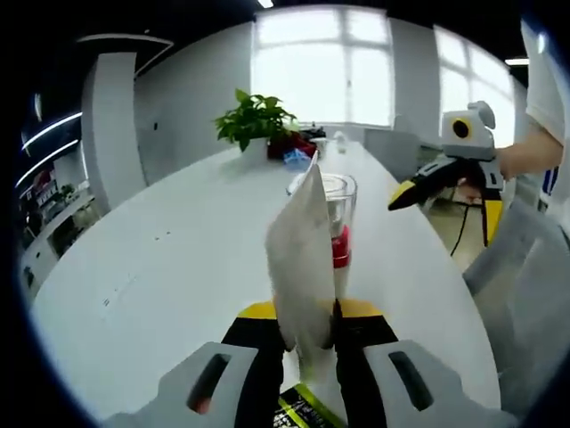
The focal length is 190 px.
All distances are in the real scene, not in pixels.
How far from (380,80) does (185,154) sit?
8.855 ft

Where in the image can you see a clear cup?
[342, 198]

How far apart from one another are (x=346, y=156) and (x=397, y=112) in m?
1.402

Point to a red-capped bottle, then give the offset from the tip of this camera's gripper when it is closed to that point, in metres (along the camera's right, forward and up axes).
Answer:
(340, 248), offset (0.026, -0.010, 0.033)

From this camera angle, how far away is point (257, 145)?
796 mm

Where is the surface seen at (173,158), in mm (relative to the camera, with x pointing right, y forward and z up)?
(-1922, 2193, 909)

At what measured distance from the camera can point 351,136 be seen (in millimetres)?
1938

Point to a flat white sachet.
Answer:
[303,250]

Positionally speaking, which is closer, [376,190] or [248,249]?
[248,249]

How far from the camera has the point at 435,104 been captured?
1.508m

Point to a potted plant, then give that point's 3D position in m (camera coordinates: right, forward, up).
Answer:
(256, 120), at (-0.197, 0.694, 0.413)

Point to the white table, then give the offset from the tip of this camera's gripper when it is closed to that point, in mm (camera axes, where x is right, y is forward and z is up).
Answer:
[178, 267], offset (-214, 143, -33)

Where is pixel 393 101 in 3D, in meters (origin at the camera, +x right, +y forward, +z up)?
(1.012, 1.637, 1.332)

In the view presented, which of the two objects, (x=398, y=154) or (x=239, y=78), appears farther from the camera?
(x=239, y=78)

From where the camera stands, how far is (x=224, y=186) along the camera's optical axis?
609mm

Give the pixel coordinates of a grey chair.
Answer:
(525, 294)

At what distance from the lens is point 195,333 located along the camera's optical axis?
0.170 meters

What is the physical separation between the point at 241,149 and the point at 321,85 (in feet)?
5.376

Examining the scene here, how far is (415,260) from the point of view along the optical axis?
0.886 ft

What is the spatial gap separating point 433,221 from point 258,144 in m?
1.952

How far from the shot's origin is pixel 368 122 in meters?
1.887

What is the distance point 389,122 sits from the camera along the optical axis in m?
1.834

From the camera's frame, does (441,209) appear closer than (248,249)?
No
